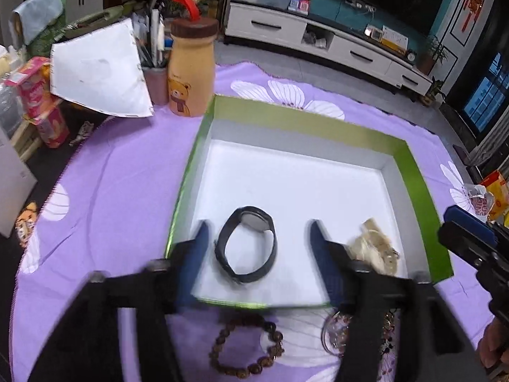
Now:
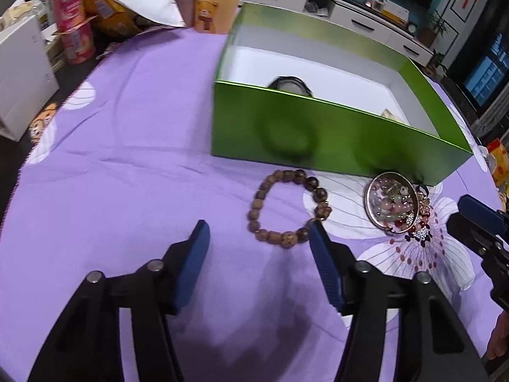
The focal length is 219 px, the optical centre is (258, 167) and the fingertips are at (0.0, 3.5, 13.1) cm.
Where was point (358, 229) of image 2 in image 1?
[309, 359]
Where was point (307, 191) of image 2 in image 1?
[265, 332]
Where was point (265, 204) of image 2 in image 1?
[224, 347]
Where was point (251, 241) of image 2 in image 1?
[213, 372]
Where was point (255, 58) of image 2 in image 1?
[229, 158]
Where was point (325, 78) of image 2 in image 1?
[305, 179]
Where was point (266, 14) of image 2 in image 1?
[239, 107]
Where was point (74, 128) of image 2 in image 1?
[55, 247]
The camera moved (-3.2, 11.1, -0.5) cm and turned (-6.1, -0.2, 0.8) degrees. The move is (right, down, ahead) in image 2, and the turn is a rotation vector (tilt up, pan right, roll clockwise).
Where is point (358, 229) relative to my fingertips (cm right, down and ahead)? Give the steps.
Match in image 1: (309, 359)
Lens distortion: too large to triangulate
Depth by eye ~ 16.4 cm
Right of the camera ~ 8.3 cm
Down from the camera ~ 5.1 cm
Offset = (right, down, depth) - fingertips = (8.3, 5.1, 16.4) - (0.0, 3.5, 13.1) = (8.3, 1.6, 3.3) cm
Between the fingers? no
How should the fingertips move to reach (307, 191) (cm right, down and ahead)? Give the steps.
Match in image 1: (265, 332)
Lens distortion: too large to triangulate
Depth by eye ~ 17.6 cm
Right of the camera = (x - centre x) * depth / focal length = (307 - 258) * 17.6 / 219 = 3.9 cm
Down from the camera = (y - centre y) * depth / focal length = (191 - 167) * 17.6 / 219 = 1.9 cm
Offset = (right, down, depth) - fingertips = (3.9, 1.9, 17.6) - (0.0, 3.5, 13.1) = (3.9, -1.6, 4.5) cm
Between the fingers? no
